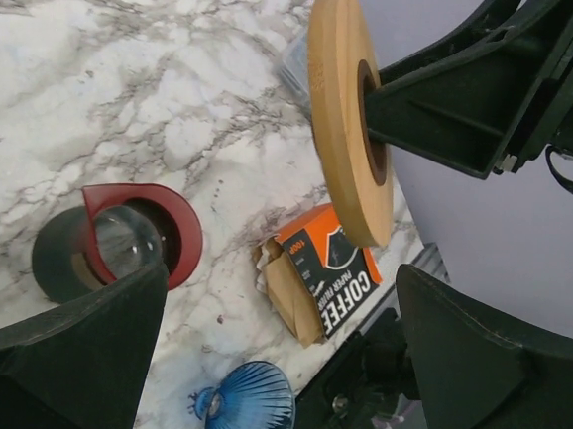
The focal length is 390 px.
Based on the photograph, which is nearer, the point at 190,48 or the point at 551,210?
the point at 190,48

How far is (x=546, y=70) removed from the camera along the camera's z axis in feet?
0.555

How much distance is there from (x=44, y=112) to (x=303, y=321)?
1.094 ft

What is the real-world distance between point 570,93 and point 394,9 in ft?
1.799

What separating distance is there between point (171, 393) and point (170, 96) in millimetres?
308

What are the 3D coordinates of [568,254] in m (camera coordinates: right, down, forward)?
(0.466, 0.065, 0.620)

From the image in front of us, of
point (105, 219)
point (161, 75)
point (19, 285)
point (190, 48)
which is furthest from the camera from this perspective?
point (190, 48)

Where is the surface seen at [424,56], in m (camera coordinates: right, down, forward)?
(0.083, -0.095, 0.231)

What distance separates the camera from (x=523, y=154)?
195mm

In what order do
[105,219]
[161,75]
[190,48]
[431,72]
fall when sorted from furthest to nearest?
1. [190,48]
2. [161,75]
3. [105,219]
4. [431,72]

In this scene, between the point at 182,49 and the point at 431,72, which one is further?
the point at 182,49

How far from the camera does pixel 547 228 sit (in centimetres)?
62.4

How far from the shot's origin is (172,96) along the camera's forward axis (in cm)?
43.4

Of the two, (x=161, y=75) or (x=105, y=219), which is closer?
(x=105, y=219)

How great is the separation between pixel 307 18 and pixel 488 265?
1.783 feet

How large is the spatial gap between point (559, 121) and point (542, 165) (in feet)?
1.613

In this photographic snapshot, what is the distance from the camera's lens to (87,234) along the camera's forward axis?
240 millimetres

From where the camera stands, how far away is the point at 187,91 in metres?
0.448

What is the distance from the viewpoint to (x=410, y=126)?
20.1 cm

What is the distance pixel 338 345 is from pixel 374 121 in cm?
40.9

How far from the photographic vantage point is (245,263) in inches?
18.03

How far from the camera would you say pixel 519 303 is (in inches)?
27.65

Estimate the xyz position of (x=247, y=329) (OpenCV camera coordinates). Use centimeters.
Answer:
(-4.5, 13.1, 44.2)
